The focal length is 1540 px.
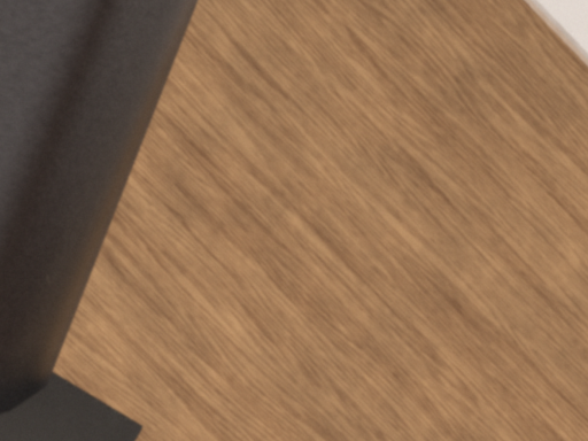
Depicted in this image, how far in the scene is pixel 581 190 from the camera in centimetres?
143.8

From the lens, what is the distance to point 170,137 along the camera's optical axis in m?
1.448

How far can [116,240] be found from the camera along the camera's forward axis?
146.2 centimetres

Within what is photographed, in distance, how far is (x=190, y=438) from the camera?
148.1 cm

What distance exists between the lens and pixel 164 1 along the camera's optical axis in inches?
11.56

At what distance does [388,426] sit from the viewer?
147.1 centimetres

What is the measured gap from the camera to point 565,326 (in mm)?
1453

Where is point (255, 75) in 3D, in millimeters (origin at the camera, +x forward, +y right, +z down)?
(1438, -36, -136)

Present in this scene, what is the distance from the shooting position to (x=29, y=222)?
29.5 centimetres

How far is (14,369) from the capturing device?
0.311 meters

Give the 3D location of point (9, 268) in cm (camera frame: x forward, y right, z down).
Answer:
(29.7, -5.5, 0.9)

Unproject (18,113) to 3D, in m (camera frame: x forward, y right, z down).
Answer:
(0.284, -0.051, -0.020)
